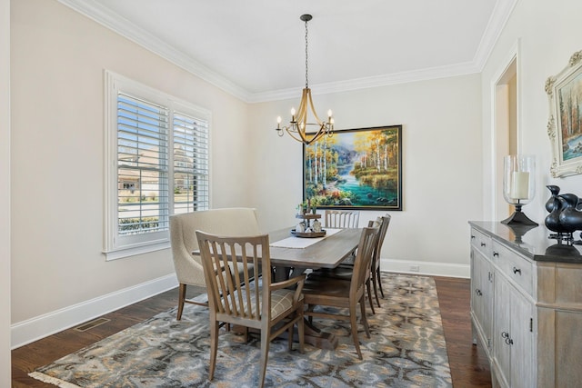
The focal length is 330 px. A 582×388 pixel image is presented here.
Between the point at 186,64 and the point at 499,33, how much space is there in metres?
3.56

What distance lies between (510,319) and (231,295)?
4.84 ft

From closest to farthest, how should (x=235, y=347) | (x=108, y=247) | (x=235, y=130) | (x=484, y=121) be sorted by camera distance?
(x=235, y=347) → (x=108, y=247) → (x=484, y=121) → (x=235, y=130)

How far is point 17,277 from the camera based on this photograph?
248cm

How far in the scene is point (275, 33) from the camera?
3477mm

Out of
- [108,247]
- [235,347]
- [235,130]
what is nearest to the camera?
[235,347]

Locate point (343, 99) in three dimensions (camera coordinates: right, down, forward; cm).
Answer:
(81, -147, 505)

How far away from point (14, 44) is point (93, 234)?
1.64 metres

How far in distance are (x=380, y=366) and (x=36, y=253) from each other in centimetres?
274

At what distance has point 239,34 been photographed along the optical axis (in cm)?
349

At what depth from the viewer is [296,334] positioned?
262cm

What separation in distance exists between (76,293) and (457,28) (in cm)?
454

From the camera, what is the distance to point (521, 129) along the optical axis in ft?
8.65

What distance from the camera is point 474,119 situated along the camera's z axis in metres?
4.36

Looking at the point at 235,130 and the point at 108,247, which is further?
the point at 235,130

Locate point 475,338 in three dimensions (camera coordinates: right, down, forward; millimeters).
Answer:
(1386, 1089, 2451)

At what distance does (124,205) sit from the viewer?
3342 millimetres

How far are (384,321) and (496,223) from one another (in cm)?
126

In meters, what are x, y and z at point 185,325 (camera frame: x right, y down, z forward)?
(-0.92, 1.15, 2.84)

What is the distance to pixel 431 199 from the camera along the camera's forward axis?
15.0 ft

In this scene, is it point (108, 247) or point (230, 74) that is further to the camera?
point (230, 74)

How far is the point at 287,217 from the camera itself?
5.44m
